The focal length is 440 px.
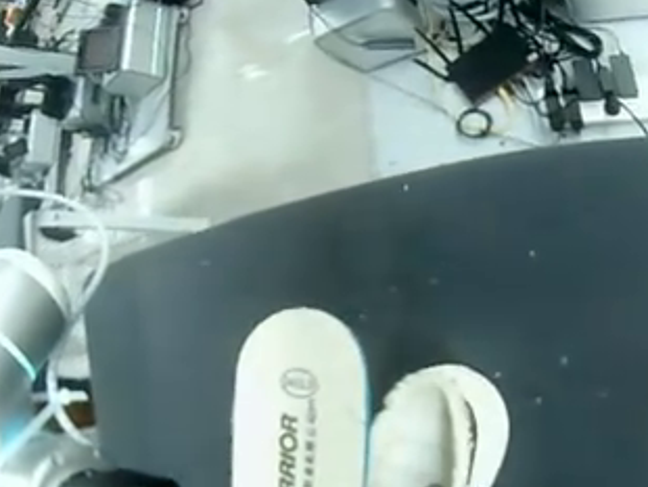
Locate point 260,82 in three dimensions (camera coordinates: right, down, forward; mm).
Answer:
(-218, -589, 1512)

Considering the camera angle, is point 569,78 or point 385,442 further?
point 569,78

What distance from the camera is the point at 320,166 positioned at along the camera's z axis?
1301mm

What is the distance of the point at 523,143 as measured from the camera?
2.852 ft

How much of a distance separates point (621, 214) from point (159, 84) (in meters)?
1.93

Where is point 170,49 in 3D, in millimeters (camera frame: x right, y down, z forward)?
(-664, -915, 1787)

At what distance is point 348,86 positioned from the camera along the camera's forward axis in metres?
1.26

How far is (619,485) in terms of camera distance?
192mm

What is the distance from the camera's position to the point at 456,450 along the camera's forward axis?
0.711 feet

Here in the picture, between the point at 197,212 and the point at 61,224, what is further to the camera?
the point at 197,212

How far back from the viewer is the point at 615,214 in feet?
0.72

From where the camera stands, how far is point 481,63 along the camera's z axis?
90.5 centimetres

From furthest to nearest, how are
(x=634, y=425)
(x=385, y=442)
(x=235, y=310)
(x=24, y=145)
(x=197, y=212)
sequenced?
(x=24, y=145) → (x=197, y=212) → (x=235, y=310) → (x=385, y=442) → (x=634, y=425)

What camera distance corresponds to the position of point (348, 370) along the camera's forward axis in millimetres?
159

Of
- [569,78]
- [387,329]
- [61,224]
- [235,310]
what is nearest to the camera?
[387,329]

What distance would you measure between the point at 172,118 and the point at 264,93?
1.654ft

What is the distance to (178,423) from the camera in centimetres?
46.6

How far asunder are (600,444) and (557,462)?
3.2cm

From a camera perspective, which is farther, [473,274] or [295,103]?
[295,103]

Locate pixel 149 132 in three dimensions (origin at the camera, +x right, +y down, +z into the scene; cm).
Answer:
(-75.3, -52.3, 182.1)

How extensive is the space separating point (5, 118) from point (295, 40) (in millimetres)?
2828

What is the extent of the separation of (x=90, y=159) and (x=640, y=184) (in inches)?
100.62

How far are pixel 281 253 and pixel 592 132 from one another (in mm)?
736
